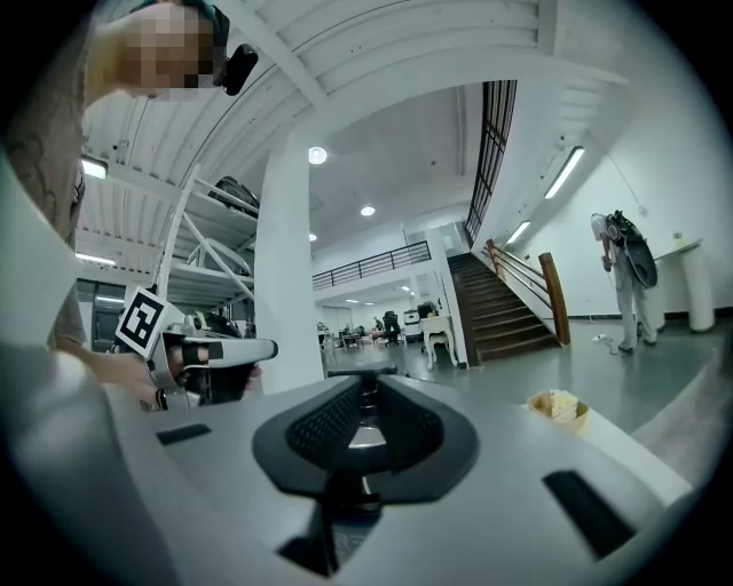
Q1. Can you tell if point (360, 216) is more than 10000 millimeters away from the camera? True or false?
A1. False

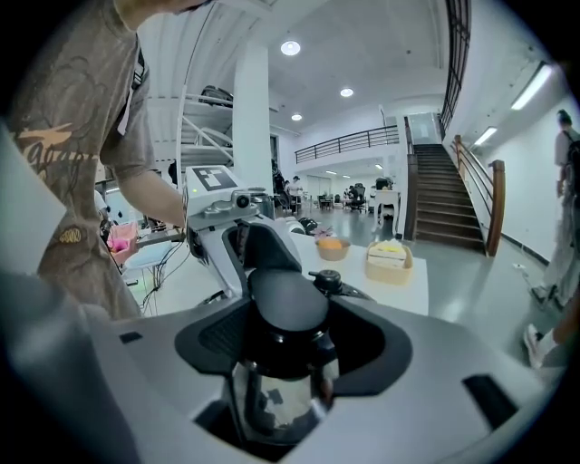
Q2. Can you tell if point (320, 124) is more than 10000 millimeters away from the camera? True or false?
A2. False

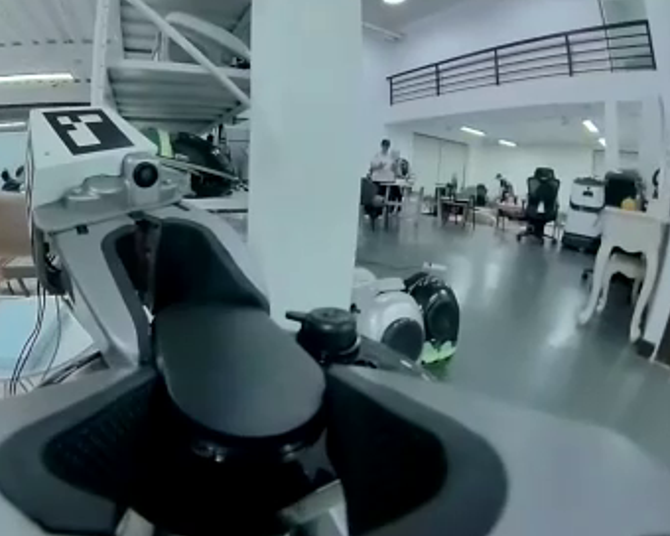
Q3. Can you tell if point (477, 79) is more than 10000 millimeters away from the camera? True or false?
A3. False

